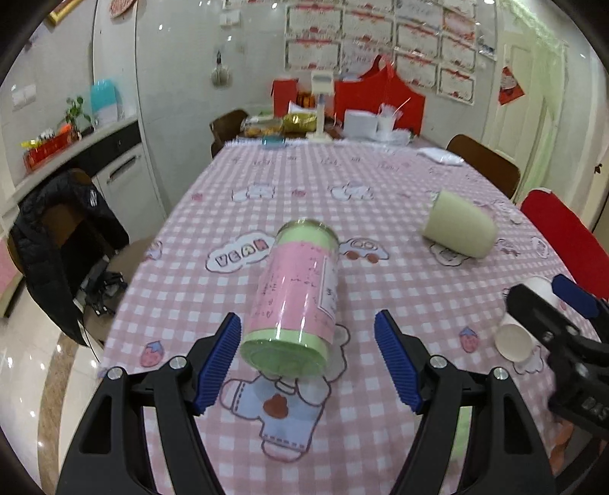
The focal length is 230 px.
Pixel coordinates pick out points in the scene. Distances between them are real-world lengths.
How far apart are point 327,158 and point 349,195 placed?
19.5 cm

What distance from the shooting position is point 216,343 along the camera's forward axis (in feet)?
0.294

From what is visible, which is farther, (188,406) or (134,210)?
(134,210)

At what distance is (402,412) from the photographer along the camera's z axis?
0.150 metres

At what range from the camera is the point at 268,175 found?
458 mm

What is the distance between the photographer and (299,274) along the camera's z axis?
6.91 inches

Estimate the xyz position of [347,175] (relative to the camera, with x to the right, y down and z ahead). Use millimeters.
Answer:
(86, -165, 470)

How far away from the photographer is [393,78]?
735 mm

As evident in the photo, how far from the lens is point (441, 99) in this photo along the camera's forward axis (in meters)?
0.937

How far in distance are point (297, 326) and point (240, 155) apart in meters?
0.539

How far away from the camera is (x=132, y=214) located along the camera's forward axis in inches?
39.52

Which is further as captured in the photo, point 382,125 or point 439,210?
point 382,125

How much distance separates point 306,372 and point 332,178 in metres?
0.387

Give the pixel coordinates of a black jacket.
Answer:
(39, 261)

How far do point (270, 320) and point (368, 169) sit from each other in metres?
0.464

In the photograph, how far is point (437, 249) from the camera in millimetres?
304

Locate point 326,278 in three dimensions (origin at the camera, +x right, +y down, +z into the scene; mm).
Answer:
(15, 18, 182)

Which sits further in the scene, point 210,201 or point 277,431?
point 210,201
